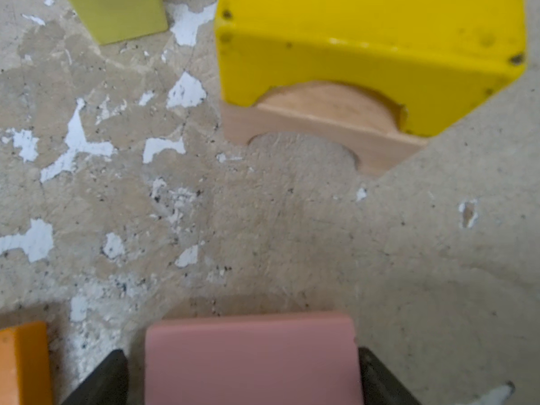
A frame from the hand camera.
[request] Is the flat pink block or the chipped yellow arch @ (368, 20) nearer my end effector?
A) the flat pink block B) the chipped yellow arch
[reply] A
[request] Could you work out how far sideways the hand has to go to line up with the plain wood arch @ (322, 118)?
A) 2.4 cm to the left B) 2.4 cm to the right
[reply] B
[request] Distance from the jaw tips to the plain wood arch @ (322, 118) along the approach axis?
A) 2.2 cm B) 4.7 cm
[reply] A
